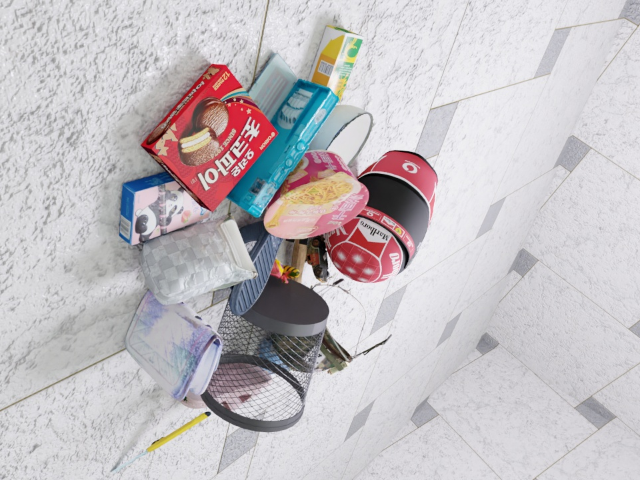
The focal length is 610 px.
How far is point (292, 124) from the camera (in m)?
0.895
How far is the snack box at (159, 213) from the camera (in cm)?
89.5
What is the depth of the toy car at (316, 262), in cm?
132.2
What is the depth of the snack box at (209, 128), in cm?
85.3
